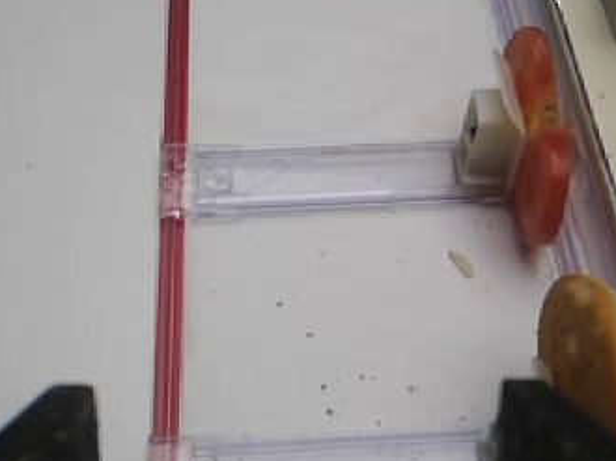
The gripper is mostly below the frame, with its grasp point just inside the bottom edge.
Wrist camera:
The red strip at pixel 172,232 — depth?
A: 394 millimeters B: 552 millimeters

A

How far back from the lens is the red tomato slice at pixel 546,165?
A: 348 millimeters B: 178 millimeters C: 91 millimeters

A

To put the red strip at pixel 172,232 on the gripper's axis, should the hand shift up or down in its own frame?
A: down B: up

A

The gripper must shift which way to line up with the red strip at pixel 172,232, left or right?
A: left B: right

A

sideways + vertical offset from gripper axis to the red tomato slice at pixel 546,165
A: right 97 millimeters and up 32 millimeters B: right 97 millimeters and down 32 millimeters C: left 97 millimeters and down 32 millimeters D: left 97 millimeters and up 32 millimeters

B

